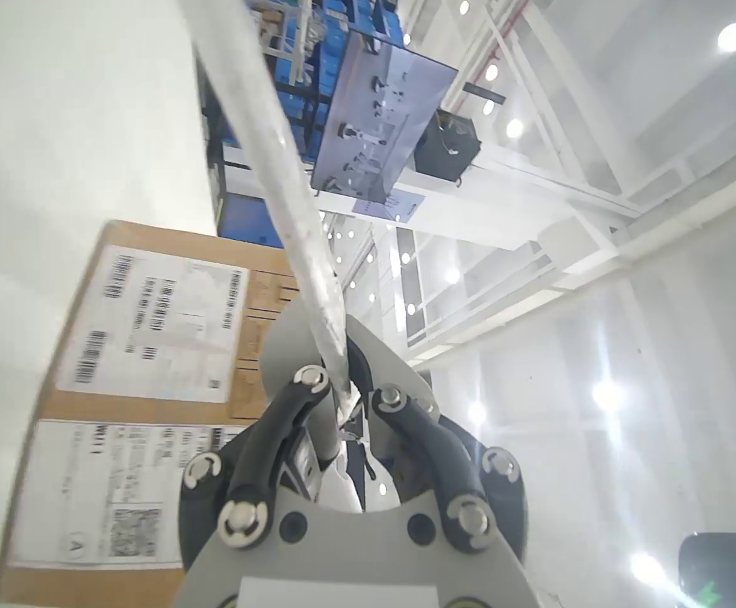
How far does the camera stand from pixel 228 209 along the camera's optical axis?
11.797 feet

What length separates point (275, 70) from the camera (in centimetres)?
284.8

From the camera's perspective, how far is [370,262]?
21.795 ft

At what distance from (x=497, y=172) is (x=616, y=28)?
2152 millimetres

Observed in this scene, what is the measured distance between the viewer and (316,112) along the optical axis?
2.387 m

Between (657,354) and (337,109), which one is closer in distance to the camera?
(337,109)

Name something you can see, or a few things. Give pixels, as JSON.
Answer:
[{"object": "tape", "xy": [289, 184]}]

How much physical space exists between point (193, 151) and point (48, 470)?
384 millimetres

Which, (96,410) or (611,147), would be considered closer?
(96,410)

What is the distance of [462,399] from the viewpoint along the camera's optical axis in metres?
5.496

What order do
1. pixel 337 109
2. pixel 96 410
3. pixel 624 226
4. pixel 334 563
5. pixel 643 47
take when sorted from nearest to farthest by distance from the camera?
pixel 334 563 → pixel 96 410 → pixel 337 109 → pixel 643 47 → pixel 624 226

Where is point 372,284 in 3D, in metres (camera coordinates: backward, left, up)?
(-6.638, -0.094, 0.429)

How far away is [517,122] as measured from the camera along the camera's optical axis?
455.4 centimetres

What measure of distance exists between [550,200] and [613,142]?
0.970 metres

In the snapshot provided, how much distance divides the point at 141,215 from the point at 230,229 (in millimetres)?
3620

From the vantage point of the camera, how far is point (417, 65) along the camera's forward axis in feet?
6.738

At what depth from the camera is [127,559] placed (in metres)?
0.137

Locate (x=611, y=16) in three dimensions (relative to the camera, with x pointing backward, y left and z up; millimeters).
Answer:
(-3452, -3000, 3536)
